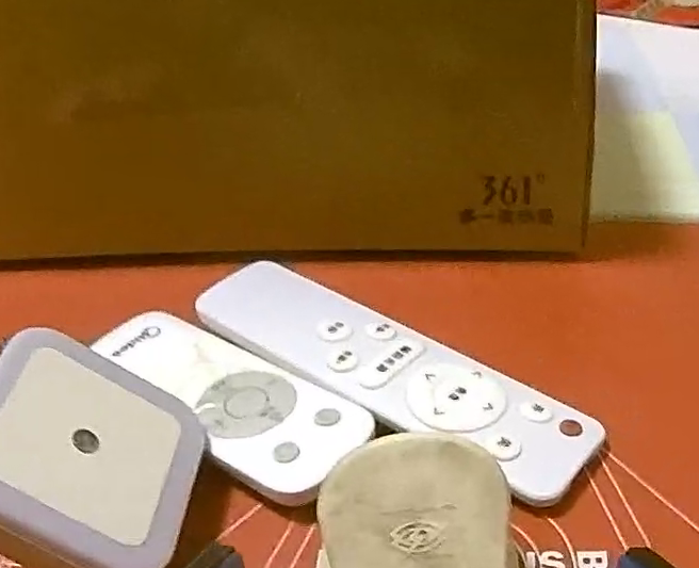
Between the lavender square night light at <75, 454> and the open cardboard box at <230, 102>, the one closer to the camera is the lavender square night light.
The distance between the lens and the long white remote at <401, 373> is 0.249 m.
The camera is separated from the beige plug adapter at <418, 540> by 0.173 m.
Checking the short white remote at <236, 402> against the spot at pixel <470, 481>, the farther from the camera turns out to be the short white remote at <236, 402>.
The segment joining the beige plug adapter at <418, 540> and the short white remote at <236, 402> has a length of 0.090 m.
